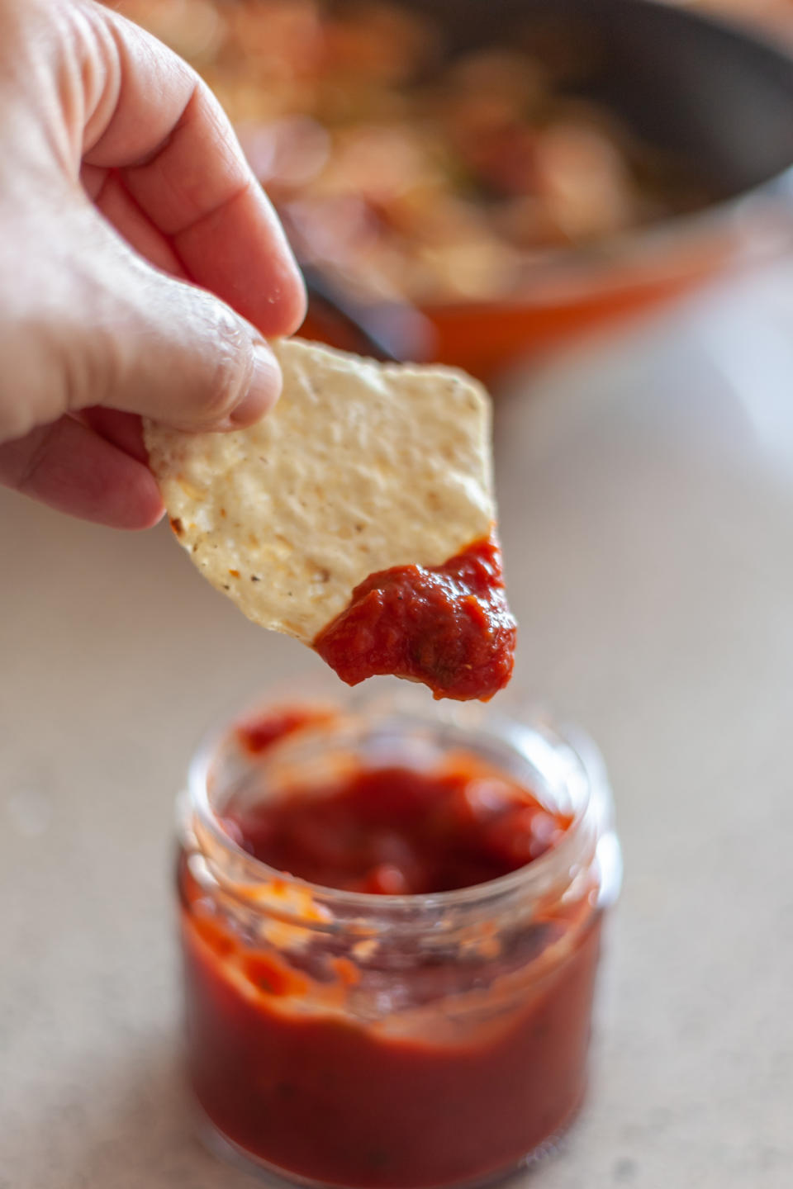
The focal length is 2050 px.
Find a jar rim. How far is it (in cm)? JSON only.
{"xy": [457, 897], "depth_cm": 30.2}
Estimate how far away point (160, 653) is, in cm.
43.0
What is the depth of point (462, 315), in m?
0.439
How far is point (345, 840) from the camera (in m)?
0.332
